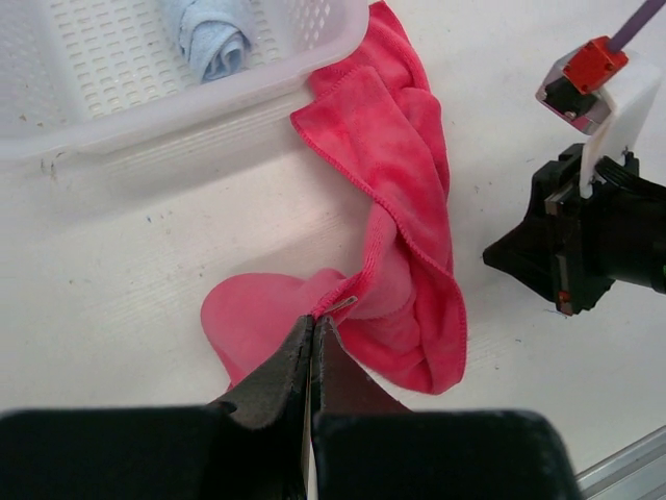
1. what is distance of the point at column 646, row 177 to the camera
15.6 inches.
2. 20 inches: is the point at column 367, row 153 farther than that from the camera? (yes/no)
No.
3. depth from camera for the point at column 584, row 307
10.2 inches.
